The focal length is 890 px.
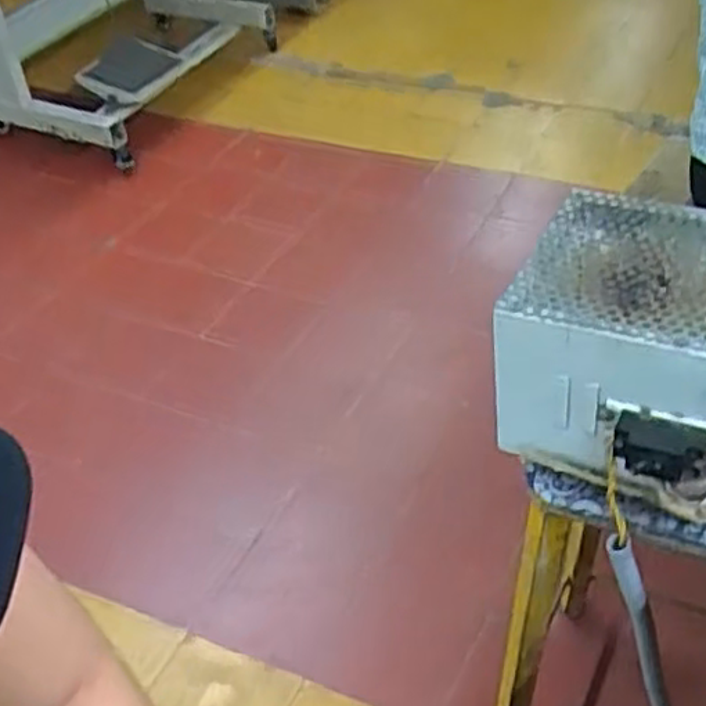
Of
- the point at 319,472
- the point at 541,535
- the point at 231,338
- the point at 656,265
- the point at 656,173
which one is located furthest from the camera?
the point at 231,338

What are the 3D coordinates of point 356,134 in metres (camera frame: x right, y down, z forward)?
(0.013, -0.597, 2.475)

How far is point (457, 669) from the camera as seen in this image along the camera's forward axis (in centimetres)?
121.5

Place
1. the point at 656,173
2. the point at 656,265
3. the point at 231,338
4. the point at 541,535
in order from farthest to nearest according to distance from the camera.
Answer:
the point at 231,338
the point at 656,173
the point at 541,535
the point at 656,265

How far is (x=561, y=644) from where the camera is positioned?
1223 millimetres

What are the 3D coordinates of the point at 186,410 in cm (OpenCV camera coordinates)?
(-31.0, 10.9, 170.8)

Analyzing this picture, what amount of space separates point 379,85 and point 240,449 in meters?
1.255

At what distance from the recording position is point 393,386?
1730 mm

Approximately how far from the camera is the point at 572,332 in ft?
2.204

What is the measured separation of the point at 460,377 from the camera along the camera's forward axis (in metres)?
1.674

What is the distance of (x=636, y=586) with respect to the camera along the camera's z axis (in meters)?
0.757

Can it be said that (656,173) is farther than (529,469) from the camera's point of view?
Yes

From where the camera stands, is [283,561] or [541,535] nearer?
[541,535]

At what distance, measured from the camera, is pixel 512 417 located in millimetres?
761

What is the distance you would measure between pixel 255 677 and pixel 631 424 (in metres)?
0.792

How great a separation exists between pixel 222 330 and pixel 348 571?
67.0 cm

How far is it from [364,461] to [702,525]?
948mm

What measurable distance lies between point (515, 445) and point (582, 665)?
57.8 cm

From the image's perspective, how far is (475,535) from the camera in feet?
4.615

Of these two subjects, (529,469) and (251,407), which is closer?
(529,469)

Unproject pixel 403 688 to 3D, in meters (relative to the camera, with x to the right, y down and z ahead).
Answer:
(0.071, 0.470, 1.229)

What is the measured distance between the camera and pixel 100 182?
236.7 centimetres

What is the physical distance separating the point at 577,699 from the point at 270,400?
812 millimetres
